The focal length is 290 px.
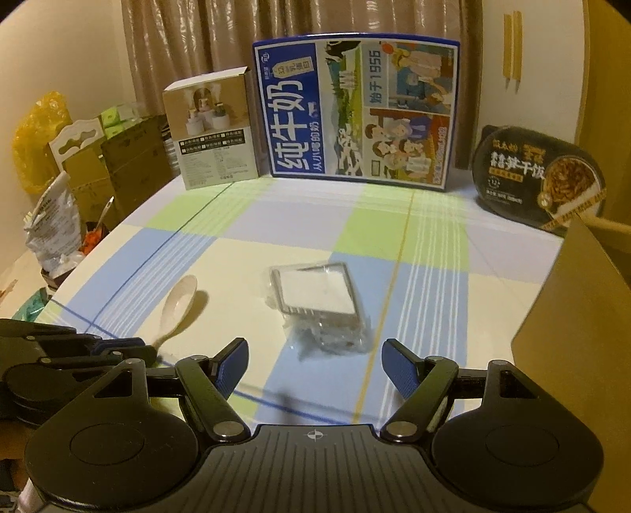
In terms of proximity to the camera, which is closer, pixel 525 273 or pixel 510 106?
pixel 525 273

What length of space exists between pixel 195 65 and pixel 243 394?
151.0cm

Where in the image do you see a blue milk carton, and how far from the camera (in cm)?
(357,108), 35.0 cm

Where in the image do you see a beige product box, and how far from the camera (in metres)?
[210, 130], 0.401 metres

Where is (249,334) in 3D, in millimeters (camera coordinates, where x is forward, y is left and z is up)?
(242, 53, -51)

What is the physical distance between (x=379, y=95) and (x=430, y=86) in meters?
0.07

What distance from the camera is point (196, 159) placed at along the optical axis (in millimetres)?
428

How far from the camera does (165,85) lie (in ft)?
4.19

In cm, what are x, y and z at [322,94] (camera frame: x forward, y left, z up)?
(34.9, -1.3, 24.2)

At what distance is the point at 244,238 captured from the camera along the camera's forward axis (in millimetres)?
344

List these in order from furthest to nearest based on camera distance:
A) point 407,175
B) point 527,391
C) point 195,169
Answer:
1. point 195,169
2. point 407,175
3. point 527,391

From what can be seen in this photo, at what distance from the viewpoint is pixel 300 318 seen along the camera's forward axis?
0.671 feet

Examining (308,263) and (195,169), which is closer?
(308,263)

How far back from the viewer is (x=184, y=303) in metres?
0.26

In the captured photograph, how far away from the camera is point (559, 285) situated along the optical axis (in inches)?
5.45

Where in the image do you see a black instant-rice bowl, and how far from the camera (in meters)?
(538, 177), 0.290 meters

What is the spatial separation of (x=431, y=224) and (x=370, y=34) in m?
0.26

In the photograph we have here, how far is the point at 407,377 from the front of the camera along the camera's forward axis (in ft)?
0.33

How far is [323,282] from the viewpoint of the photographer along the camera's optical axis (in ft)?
0.77

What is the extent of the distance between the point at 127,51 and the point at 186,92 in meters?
1.56
